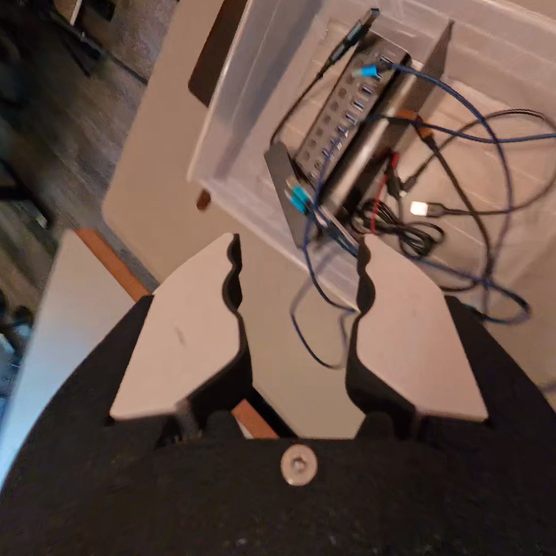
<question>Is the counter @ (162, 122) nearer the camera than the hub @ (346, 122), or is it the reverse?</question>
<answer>The hub</answer>
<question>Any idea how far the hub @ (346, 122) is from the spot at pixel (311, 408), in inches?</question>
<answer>Roughly 14.2 in</answer>
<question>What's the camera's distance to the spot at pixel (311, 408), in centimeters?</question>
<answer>Roughly 41.7 cm</answer>
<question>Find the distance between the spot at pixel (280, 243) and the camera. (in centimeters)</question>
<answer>Roughly 26.8 cm</answer>
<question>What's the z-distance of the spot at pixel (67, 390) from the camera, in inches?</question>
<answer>Roughly 2.7 in</answer>
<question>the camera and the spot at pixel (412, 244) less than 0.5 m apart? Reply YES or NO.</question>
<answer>YES</answer>
